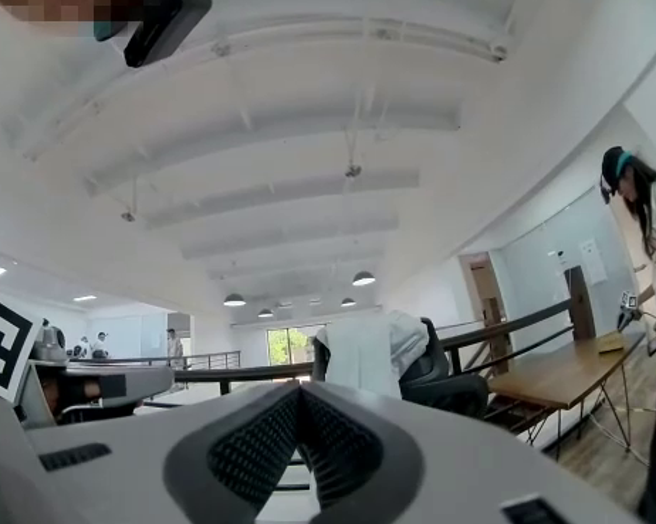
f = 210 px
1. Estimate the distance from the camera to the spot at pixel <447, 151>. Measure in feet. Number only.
10.2
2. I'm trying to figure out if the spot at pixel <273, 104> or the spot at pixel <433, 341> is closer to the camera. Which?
spot at pixel <433, 341>
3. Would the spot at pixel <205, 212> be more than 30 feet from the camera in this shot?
no
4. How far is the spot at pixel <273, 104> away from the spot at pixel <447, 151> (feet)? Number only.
8.9
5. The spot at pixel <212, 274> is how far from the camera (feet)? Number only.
19.3
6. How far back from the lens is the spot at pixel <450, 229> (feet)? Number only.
11.9
